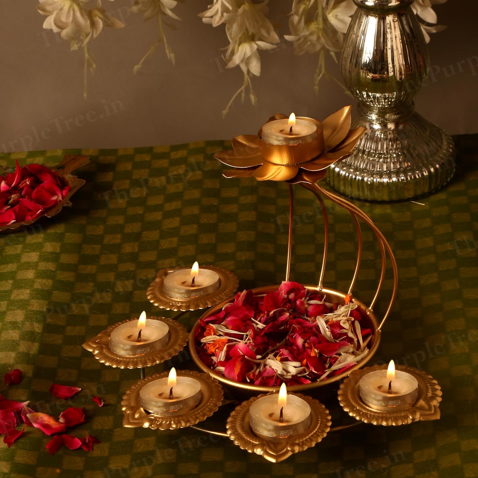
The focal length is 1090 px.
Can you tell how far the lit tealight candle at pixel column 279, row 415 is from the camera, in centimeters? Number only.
65.6
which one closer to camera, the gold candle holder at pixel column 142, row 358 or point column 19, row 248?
gold candle holder at pixel column 142, row 358
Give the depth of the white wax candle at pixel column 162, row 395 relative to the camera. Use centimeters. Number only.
68.7
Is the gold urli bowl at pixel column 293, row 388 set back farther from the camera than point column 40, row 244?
No.
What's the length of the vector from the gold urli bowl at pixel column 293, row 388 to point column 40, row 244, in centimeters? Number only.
31.7
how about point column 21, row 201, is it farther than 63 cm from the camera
Yes.
